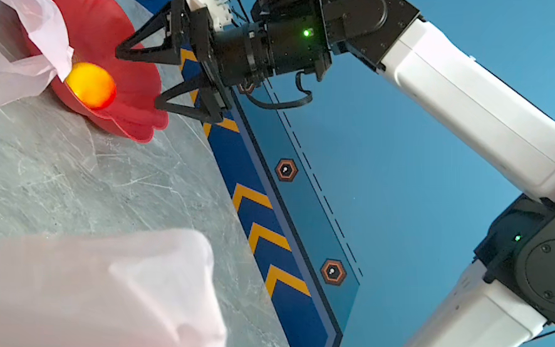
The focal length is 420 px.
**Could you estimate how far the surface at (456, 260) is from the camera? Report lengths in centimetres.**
77.2 centimetres

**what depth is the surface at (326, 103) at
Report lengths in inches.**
33.6 inches

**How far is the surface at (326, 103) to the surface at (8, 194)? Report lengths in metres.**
0.632 metres

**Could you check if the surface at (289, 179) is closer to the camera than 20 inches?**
nope

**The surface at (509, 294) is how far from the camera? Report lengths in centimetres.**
40.1 centimetres

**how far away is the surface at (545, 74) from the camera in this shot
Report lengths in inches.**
29.3 inches

